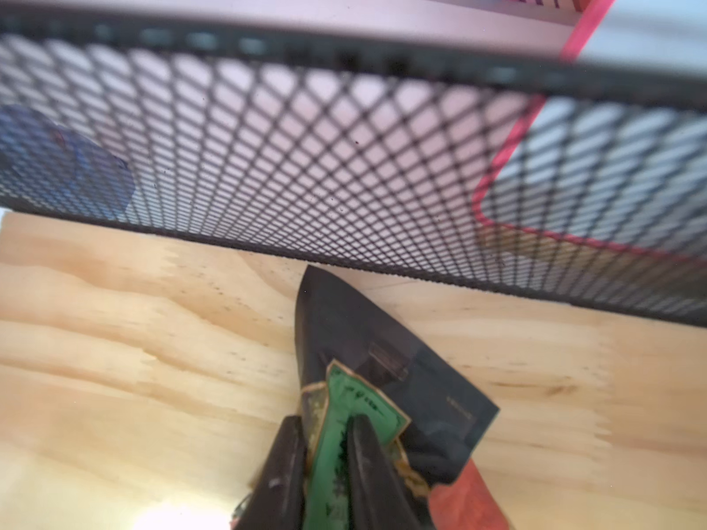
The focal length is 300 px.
what is distance of the red bag located at x=469, y=505 to the camera
Answer:
Approximately 3.6 in
Could you estimate how far the spot at pixel x=10, y=438 is from the camera?
Answer:
Approximately 3.7 in
Depth to the spot at pixel x=641, y=499, please.
Answer:
Approximately 4.0 in
For this photo, is the spot at pixel x=336, y=476 or the spot at pixel x=637, y=498 closer to the camera?
Answer:
The spot at pixel x=336, y=476
What's the depth to the spot at pixel x=532, y=470?
Answer:
Approximately 4.0 in
Is distance camera to the spot at pixel x=477, y=399 smaller than 2 in? Answer yes or no.
Answer:
No
Could you estimate how far the spot at pixel x=681, y=399 is from the camera?
Answer:
Approximately 4.1 in
